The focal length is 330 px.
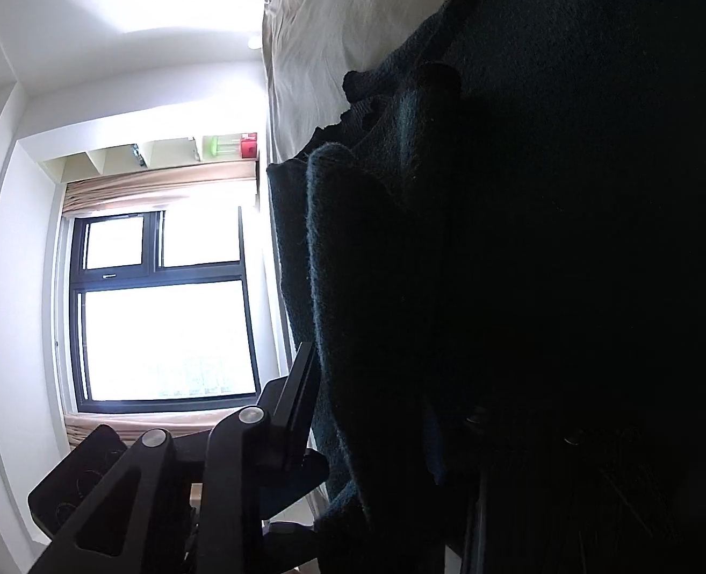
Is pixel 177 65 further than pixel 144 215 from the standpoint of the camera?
No

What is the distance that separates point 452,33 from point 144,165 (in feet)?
9.008

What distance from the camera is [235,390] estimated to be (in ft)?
7.824

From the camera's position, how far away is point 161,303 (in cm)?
230.8

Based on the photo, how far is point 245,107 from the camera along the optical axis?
1.807 m

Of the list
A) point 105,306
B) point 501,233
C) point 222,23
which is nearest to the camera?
point 501,233

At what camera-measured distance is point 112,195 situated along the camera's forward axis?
6.739 ft

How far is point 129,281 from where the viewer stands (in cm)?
224.0

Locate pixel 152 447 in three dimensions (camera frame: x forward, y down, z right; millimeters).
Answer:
(68, 43, -53)

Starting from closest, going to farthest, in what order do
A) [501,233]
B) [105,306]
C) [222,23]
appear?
[501,233]
[222,23]
[105,306]

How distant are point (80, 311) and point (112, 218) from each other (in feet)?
2.738

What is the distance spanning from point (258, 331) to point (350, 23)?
2.404 meters

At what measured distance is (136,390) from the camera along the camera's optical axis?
2.114 metres

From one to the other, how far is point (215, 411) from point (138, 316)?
95.8cm

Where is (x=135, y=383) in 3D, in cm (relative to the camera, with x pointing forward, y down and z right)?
(211.6, 77.7, -169.9)

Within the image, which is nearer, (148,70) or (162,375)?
(148,70)

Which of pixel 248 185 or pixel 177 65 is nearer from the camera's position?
pixel 177 65

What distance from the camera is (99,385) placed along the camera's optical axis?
1999mm

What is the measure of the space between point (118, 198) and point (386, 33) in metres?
2.720

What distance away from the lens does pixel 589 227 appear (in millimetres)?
79

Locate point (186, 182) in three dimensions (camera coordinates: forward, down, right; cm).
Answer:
(226.4, -79.1, -130.5)

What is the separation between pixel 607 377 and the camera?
0.077 meters

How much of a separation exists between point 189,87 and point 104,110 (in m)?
0.605
